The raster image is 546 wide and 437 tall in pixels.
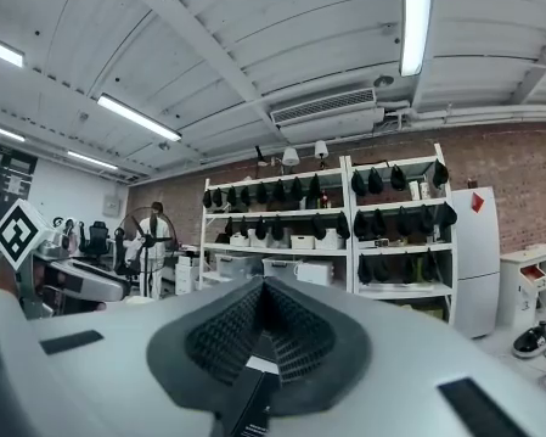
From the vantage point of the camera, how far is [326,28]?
1.147m

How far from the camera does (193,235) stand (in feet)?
12.921

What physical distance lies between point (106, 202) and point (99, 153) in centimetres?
196.0

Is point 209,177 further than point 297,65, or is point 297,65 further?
point 209,177

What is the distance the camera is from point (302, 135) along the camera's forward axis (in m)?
2.623

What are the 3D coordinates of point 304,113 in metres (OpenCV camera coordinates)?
(0.427, -1.347, 2.132)

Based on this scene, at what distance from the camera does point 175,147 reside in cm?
356.3

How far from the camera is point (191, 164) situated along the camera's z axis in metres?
4.164

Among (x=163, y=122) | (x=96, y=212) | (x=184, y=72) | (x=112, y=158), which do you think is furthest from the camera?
(x=96, y=212)

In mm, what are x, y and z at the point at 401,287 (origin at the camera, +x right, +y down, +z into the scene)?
(1302, 737, 1652)

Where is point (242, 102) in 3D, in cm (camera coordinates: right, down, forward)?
(-43.6, -167.2, 231.9)

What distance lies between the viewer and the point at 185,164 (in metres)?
4.251

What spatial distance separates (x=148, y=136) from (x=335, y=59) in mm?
3672

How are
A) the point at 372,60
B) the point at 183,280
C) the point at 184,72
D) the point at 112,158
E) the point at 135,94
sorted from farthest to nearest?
1. the point at 112,158
2. the point at 183,280
3. the point at 135,94
4. the point at 184,72
5. the point at 372,60

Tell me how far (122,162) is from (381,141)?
6061 mm

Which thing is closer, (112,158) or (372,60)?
(372,60)

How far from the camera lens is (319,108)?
2.033m

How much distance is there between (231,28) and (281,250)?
2422 millimetres

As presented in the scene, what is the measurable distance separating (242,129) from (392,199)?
2641mm

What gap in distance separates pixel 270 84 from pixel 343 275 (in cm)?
267.2

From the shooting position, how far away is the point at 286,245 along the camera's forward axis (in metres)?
2.217

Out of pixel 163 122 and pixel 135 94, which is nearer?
pixel 135 94

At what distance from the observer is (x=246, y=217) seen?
2.462m
